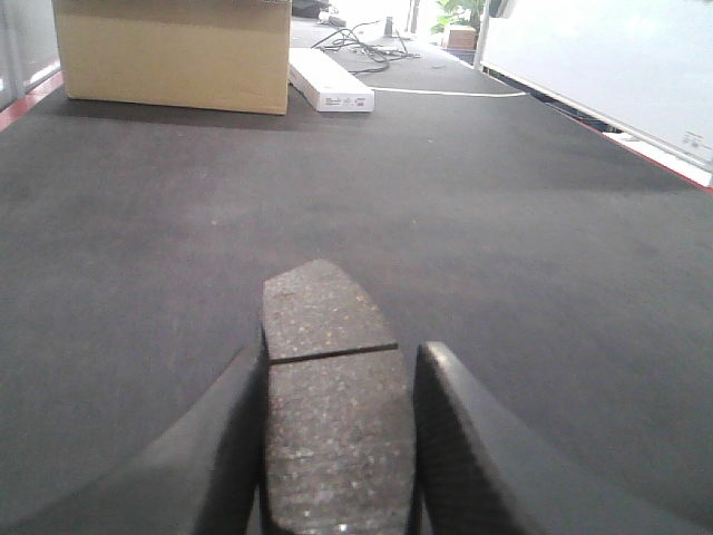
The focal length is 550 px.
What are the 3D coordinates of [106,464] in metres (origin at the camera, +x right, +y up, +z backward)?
(-0.160, -0.149, -0.372)

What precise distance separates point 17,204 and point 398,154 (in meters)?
0.63

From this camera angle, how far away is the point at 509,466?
0.248 ft

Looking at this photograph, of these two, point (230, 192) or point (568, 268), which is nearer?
point (568, 268)

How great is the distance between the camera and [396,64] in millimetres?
1955

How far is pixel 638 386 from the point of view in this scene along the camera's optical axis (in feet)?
1.64

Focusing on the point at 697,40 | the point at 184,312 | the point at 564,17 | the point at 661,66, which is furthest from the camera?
the point at 564,17

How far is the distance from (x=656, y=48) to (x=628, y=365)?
0.95 meters

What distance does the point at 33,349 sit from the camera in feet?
1.52

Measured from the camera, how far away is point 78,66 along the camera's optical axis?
108.5 centimetres

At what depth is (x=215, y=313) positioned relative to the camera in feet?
1.74

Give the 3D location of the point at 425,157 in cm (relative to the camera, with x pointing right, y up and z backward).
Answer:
(15.3, 16.0, -102.7)

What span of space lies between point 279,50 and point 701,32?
833 mm

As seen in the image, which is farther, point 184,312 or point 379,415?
point 184,312

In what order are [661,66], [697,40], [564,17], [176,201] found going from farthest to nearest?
[564,17], [661,66], [697,40], [176,201]

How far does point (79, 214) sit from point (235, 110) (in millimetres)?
551

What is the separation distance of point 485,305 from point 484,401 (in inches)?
20.13

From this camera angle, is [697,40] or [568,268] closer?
[568,268]

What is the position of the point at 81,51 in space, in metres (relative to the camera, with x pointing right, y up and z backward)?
(-0.507, 0.372, -1.073)

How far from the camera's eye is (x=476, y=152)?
1.09m

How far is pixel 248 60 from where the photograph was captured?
1123mm

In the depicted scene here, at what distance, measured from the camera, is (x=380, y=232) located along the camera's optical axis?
72.6 cm

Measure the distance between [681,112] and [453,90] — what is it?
0.63m
